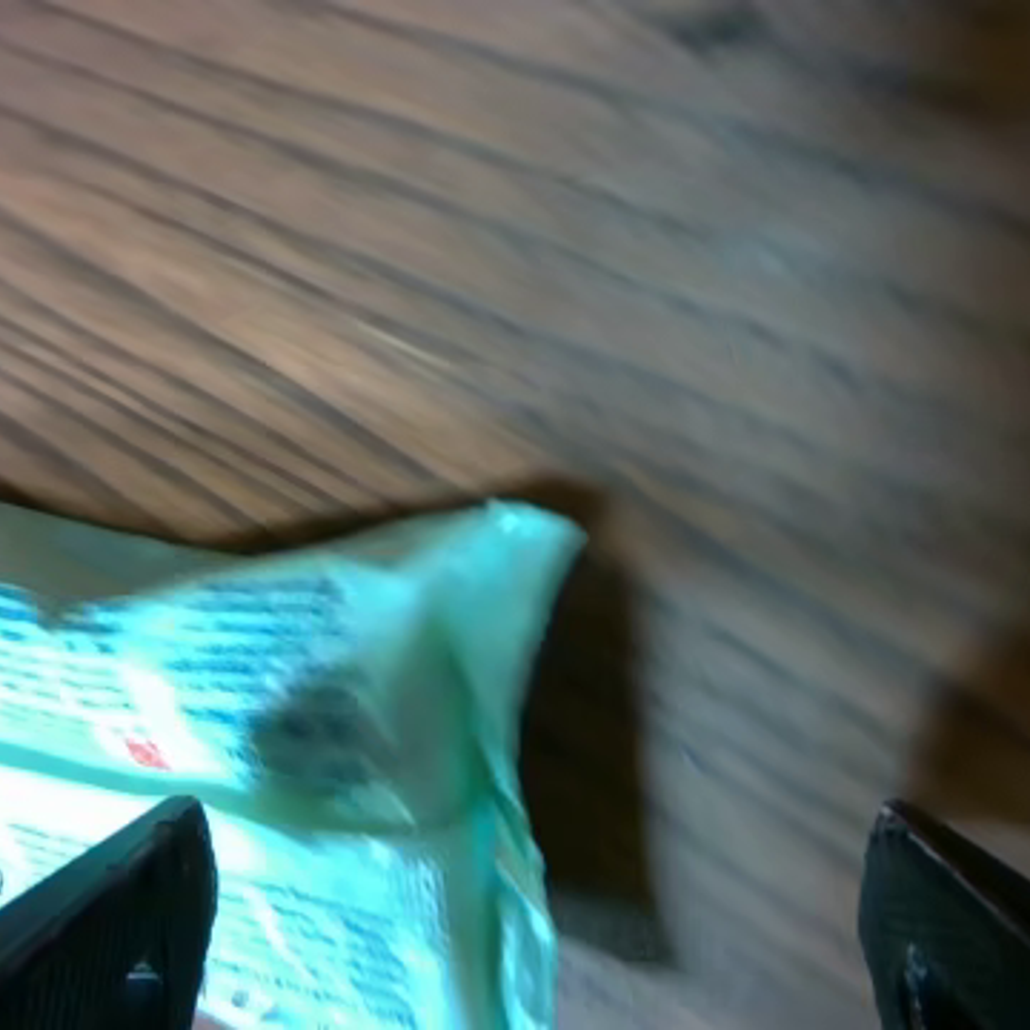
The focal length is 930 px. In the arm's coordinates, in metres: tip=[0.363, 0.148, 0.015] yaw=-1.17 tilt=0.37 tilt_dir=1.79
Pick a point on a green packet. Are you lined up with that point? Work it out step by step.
Green packet: at (104, 670)
Where the gripper would land: (600, 727)
Offset right in the picture ≈ -0.056 m
Offset up in the picture ≈ 0.008 m
Picture right, in the arm's axes = (cos(yaw), sin(yaw)) = (cos(-1.17), sin(-1.17)) = (0.390, -0.921)
Picture up, in the arm's axes = (-sin(yaw), cos(yaw)) = (0.921, 0.390)
Move = offset right × picture right + offset up × picture up = -0.056 × (0.390, -0.921) + 0.008 × (0.921, 0.390) = (-0.014, 0.055) m
New position = tip + move = (0.363, 0.148) + (-0.014, 0.055) = (0.349, 0.203) m
Distance to move = √((-0.014)² + 0.055²) = 0.057 m
Lined up (within 0.02 m)? 0.057 ≥ 0.02, so no
